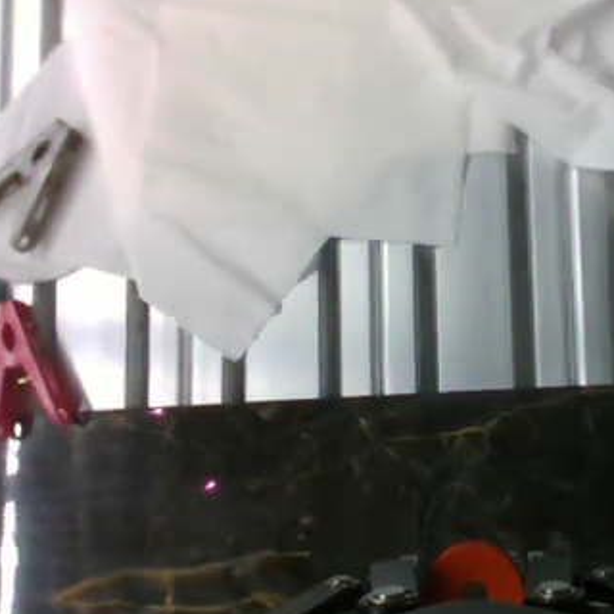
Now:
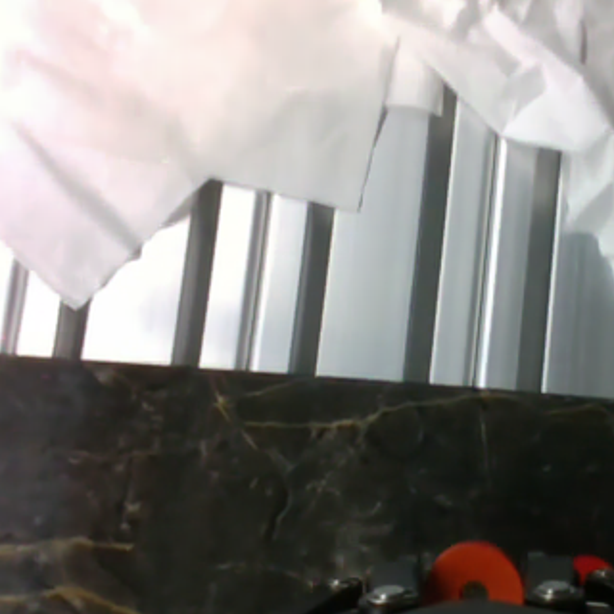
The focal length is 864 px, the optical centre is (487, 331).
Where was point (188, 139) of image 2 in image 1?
[307, 207]
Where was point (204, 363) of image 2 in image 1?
[346, 393]
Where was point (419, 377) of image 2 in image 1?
[527, 382]
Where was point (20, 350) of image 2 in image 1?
[194, 400]
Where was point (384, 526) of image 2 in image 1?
[516, 514]
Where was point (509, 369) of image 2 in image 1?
[605, 365]
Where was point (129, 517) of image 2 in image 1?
[304, 528]
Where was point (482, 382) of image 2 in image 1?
[583, 380]
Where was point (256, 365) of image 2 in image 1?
[388, 389]
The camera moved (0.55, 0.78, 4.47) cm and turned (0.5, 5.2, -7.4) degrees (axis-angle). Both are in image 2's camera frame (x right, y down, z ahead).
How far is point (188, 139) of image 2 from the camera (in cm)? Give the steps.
Same point in image 1: (307, 207)
Lens distortion: small
Without the rotation = (307, 207) rotated by (-0.5, -5.2, 7.4) degrees = (241, 184)
Disparity in x = 241 - 188 = 53 px
Pixels from centre = 241 - 487 = -246 px
Depth = (focal length × move right - pixels from centre × move ahead) / disparity = (864 × 0.55 - (-246) × 4.47) / 53 = (475.2 - (-1099.62)) / 53 = 1574.82 / 53 = 29.7 cm
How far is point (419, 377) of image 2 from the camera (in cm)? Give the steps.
Same point in image 1: (527, 382)
Lens distortion: small
Without the rotation = (527, 382) rotated by (-0.5, -5.2, 7.4) degrees = (441, 389)
Disparity in x = 441 - 419 = 22 px
Pixels from centre = 441 - 487 = -46 px
Depth = (focal length × move right - pixels from centre × move ahead) / disparity = (864 × 0.55 - (-46) × 4.47) / 22 = (475.2 - (-205.62)) / 22 = 680.82 / 22 = 30.9 cm
